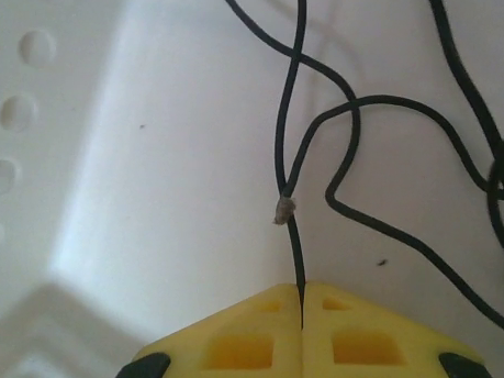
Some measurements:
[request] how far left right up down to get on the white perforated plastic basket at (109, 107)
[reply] The offset is 5.0cm left and 3.2cm up.
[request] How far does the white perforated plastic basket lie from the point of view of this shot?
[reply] Looks like 11.2cm.
